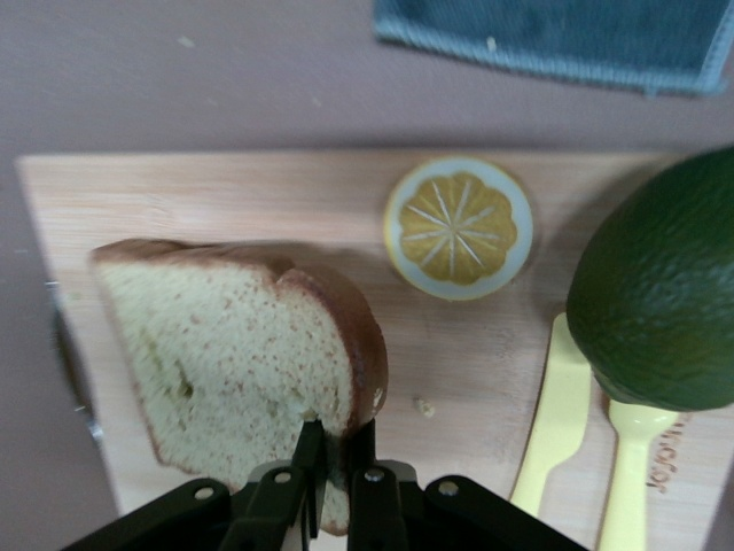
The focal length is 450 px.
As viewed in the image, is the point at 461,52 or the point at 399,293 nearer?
the point at 461,52

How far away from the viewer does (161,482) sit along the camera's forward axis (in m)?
0.27

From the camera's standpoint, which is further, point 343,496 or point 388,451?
point 388,451

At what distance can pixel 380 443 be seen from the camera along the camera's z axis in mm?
226

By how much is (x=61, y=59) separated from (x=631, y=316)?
0.25 metres

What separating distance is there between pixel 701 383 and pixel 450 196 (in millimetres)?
100

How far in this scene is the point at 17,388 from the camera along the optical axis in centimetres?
27.3

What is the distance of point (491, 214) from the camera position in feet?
0.57

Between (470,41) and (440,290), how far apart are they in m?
0.10

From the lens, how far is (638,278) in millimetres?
123

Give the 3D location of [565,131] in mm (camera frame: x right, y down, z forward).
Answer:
(76, -56, 170)

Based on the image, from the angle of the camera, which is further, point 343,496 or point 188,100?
point 188,100

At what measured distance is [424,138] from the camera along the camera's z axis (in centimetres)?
18.0

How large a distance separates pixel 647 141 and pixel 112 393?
0.950ft

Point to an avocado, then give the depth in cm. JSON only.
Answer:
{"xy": [660, 287], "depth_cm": 11.9}

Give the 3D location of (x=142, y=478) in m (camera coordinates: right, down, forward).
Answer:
(-0.139, 0.123, 0.270)

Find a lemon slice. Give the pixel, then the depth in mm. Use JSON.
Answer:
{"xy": [459, 227], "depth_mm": 177}

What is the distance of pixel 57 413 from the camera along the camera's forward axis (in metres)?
0.27

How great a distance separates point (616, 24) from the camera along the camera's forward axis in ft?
0.50
